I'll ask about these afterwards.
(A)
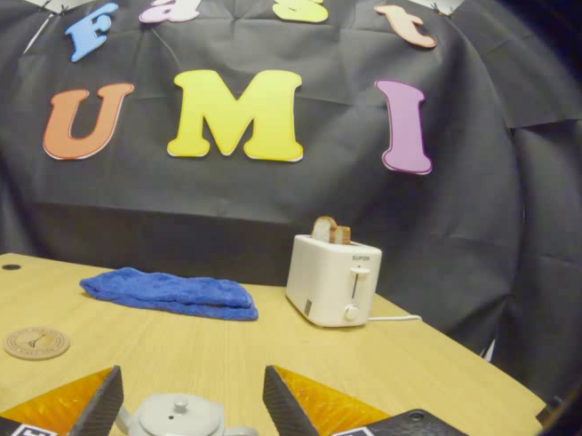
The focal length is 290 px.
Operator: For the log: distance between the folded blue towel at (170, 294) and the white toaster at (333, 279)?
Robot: 30.7 centimeters
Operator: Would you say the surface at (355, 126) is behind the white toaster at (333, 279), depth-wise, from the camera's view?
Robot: yes
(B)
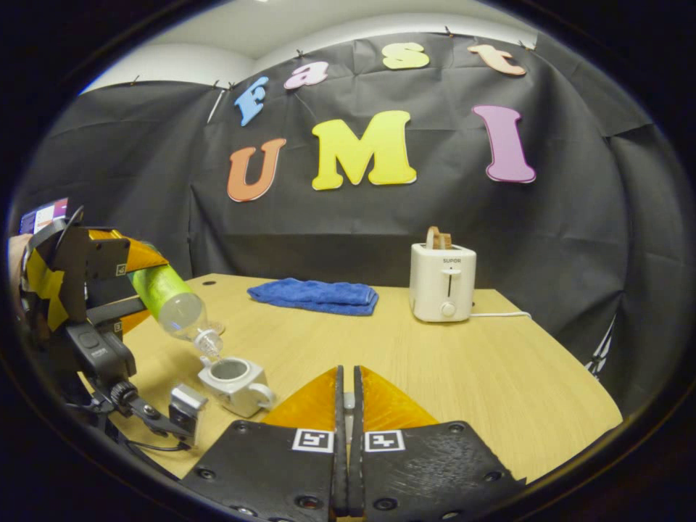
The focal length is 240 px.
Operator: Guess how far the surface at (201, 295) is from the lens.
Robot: 62.1 centimeters
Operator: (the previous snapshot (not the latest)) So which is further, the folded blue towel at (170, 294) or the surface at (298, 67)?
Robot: the surface at (298, 67)
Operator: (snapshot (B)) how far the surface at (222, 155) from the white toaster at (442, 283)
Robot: 117.0 centimeters
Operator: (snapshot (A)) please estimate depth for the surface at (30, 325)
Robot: 24.7 centimeters
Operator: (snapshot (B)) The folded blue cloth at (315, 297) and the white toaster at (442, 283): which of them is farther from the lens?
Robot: the folded blue cloth
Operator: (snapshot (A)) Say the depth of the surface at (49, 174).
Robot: 61.6 centimeters
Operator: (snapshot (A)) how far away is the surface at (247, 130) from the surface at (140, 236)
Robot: 42.6 centimeters
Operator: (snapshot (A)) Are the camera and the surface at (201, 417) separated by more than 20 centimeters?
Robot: no
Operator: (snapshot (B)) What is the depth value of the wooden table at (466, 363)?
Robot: 27.9 centimeters
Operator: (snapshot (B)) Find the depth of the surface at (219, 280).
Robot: 81.3 centimeters
